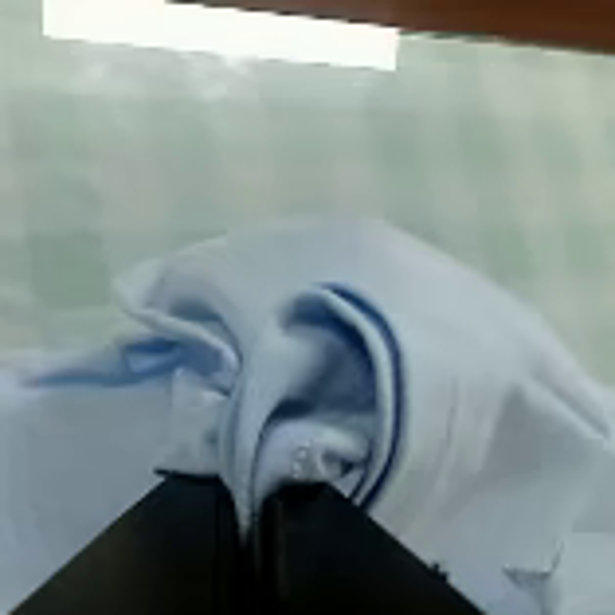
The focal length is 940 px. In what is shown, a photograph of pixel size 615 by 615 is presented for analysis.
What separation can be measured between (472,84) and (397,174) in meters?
0.122

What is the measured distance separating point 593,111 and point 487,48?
0.364 ft

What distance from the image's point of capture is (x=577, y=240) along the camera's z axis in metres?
0.698

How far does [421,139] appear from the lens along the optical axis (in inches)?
25.32

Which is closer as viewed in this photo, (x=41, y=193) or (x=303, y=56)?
(x=41, y=193)

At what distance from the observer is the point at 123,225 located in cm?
49.7

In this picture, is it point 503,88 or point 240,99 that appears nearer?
point 240,99

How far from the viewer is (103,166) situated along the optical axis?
1.649 ft

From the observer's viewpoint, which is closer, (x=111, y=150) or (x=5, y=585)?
(x=5, y=585)

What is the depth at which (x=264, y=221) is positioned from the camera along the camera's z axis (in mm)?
548

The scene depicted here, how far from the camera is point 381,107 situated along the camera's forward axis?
0.633 meters

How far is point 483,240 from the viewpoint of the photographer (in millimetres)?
644

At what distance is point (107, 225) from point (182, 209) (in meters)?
0.047

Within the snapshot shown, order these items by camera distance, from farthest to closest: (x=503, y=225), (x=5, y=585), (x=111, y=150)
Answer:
(x=503, y=225) > (x=111, y=150) > (x=5, y=585)

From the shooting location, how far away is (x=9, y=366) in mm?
439

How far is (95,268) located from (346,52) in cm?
24.8

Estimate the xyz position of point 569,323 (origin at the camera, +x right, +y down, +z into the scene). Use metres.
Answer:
(0.183, 0.011, 0.666)

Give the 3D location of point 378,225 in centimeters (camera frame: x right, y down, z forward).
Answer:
(4.4, -5.1, 59.0)

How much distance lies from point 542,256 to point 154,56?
0.999 feet

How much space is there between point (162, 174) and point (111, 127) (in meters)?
0.037

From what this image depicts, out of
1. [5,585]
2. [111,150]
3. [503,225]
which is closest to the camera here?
[5,585]

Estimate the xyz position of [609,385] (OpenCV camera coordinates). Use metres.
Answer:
(0.211, 0.055, 0.670)

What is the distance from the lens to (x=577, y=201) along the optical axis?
71.4cm
